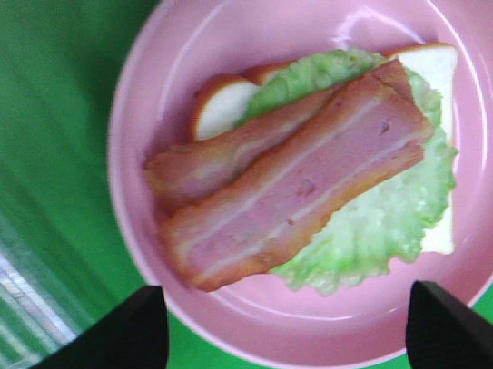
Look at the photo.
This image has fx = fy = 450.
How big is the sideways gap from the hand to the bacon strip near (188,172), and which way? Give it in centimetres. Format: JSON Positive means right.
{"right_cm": -4.0}
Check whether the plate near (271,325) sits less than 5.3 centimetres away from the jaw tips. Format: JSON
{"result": false}
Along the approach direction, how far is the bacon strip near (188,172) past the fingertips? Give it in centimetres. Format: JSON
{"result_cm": 8.0}
